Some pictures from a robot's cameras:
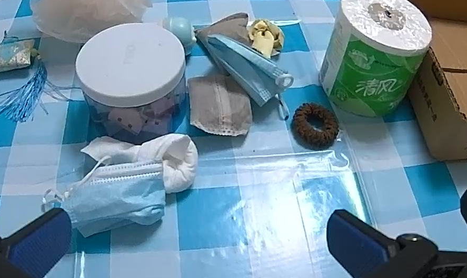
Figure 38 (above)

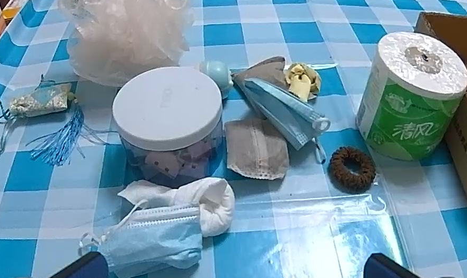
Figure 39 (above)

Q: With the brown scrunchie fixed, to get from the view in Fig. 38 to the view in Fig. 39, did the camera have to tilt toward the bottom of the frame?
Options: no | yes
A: no
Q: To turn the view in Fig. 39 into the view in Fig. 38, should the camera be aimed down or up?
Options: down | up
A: down
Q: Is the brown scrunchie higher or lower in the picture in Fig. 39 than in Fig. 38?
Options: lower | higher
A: lower
